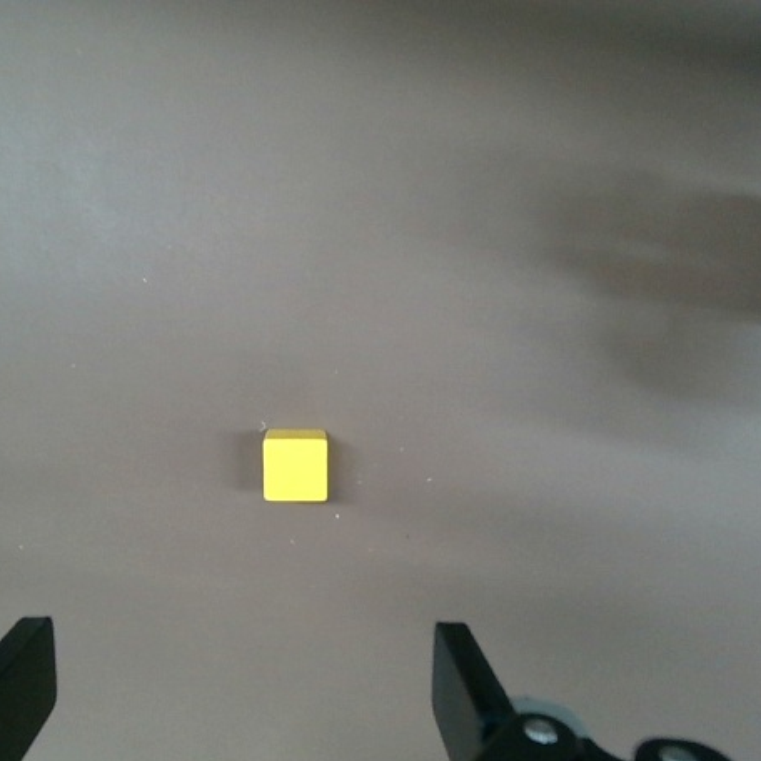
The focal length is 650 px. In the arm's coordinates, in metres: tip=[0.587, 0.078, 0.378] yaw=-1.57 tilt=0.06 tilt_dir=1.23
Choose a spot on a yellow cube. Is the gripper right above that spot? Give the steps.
Yellow cube: at (294, 451)
Going straight down, the gripper lands at: (299, 437)
Offset right in the picture ≈ -0.004 m
Offset up in the picture ≈ -0.010 m
Picture right, in the arm's axes = (cos(yaw), sin(yaw)) = (cos(-1.57), sin(-1.57)) = (0.001, -1.000)
Picture up, in the arm's axes = (-sin(yaw), cos(yaw)) = (1.000, 0.001)
Move = offset right × picture right + offset up × picture up = -0.004 × (0.001, -1.000) + (-0.010) × (1.000, 0.001) = (-0.010, 0.004) m
New position = tip + move = (0.587, 0.078) + (-0.010, 0.004) = (0.577, 0.082) m
Distance to move = √((-0.010)² + 0.004²) = 0.011 m
Lined up (within 0.02 m)? 0.011 < 0.02, so yes
